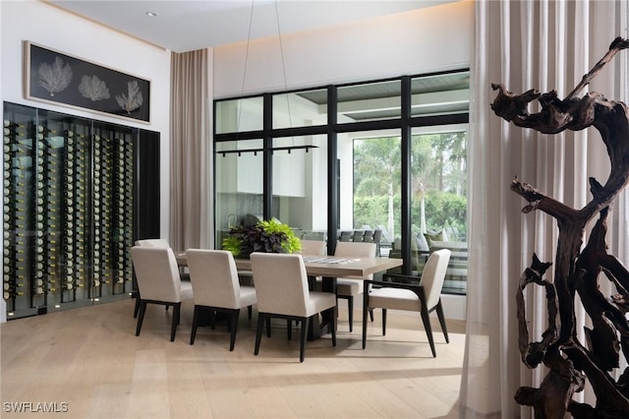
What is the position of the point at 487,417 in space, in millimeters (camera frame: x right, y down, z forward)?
(871, 1044, 2408)

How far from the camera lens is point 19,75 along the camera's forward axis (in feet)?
16.5

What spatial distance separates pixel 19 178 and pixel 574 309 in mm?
5205

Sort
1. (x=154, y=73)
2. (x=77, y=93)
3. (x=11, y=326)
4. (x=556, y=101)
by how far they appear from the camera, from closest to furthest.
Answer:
(x=556, y=101)
(x=11, y=326)
(x=77, y=93)
(x=154, y=73)

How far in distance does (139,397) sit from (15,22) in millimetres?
4250

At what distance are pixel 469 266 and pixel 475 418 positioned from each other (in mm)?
760

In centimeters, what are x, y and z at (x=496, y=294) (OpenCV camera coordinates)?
(93, 43, 244)

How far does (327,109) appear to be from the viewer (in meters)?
6.07

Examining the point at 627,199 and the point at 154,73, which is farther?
the point at 154,73

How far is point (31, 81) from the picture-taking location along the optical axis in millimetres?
5121

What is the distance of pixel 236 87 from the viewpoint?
6680 millimetres

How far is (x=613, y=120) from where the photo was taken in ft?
5.88

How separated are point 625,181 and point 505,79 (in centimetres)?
84

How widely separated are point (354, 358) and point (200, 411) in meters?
1.40

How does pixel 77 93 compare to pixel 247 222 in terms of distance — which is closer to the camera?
pixel 77 93

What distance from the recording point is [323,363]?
3.60 m

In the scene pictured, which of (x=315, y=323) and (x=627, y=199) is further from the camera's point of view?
(x=315, y=323)

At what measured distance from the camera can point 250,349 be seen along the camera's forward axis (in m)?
3.95

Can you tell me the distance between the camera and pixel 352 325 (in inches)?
183

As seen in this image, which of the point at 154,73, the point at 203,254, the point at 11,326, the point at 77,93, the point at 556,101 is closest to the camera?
the point at 556,101

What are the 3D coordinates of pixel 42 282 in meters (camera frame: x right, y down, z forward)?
(-2.97, 0.80, 5.24)

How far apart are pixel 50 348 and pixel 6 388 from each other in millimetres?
924

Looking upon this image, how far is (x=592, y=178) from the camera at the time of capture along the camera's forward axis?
1.84 m
